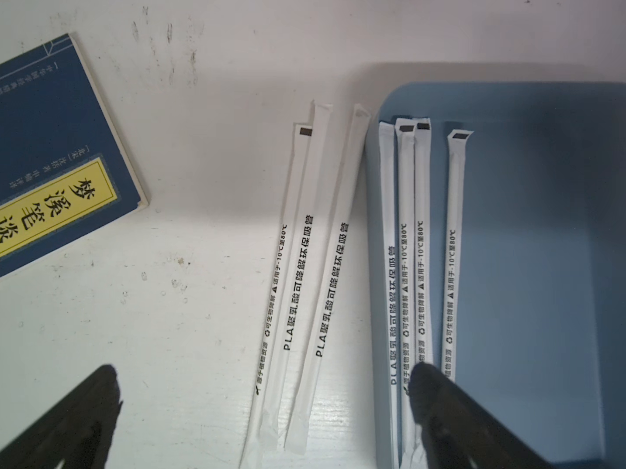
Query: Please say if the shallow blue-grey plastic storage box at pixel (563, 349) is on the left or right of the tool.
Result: right
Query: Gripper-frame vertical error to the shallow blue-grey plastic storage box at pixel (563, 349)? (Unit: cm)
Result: 9.2 down
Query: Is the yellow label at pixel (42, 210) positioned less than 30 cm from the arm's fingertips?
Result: yes
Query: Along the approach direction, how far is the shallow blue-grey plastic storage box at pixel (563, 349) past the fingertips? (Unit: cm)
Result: 8.7
